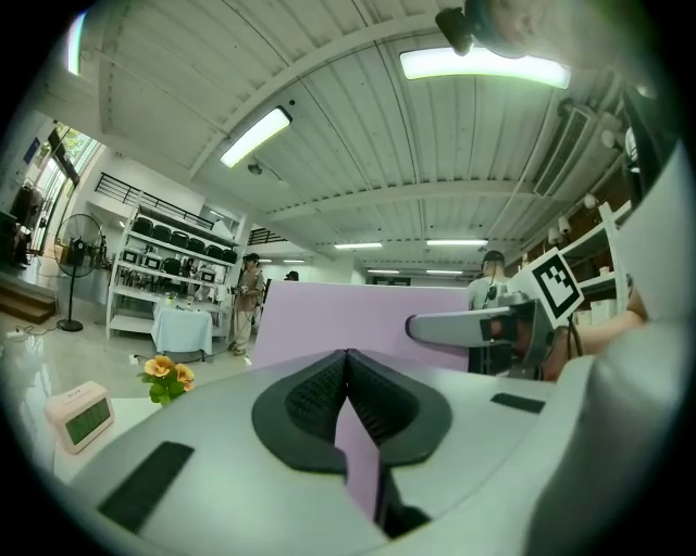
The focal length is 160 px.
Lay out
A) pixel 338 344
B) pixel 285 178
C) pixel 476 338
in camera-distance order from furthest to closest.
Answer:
pixel 285 178 → pixel 338 344 → pixel 476 338

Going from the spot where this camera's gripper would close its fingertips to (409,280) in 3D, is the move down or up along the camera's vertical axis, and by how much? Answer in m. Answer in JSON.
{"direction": "down", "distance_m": 0.239}

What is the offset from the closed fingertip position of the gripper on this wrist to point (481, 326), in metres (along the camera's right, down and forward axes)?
(0.116, -0.003, 0.010)

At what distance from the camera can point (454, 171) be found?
5.647 feet

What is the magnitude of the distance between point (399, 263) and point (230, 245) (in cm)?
447.0

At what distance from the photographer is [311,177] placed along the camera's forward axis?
2340 mm

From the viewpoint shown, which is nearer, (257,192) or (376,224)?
(257,192)

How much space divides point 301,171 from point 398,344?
8.824 ft

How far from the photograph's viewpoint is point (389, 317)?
16.8 centimetres

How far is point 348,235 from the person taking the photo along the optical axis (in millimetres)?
4266

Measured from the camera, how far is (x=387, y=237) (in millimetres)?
4100

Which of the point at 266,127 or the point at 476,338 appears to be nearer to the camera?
the point at 476,338

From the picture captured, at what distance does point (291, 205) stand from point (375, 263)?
2980 mm

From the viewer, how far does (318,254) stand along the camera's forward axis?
15.993 feet

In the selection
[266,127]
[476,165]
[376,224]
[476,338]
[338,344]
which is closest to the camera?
[476,338]

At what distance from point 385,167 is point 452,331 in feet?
7.818

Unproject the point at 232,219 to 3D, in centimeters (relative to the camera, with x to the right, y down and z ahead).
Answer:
(-549.8, -252.8, 688.4)

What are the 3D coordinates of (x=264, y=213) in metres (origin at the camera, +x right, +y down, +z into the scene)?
(-1.930, -1.406, 3.600)

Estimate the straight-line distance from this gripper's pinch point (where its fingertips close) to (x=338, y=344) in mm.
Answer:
62

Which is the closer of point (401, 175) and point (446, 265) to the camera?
point (401, 175)

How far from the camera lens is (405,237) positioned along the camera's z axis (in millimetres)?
3917

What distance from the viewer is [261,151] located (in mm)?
1817

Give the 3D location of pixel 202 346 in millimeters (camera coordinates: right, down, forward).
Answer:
(-1734, 924, 1520)

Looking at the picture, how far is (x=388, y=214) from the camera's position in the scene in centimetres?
305.8

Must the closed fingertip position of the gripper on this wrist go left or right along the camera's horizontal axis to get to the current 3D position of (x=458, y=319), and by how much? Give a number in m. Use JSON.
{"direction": "right", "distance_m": 0.096}

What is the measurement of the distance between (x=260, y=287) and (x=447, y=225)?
3694mm

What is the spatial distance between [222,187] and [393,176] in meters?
3.185
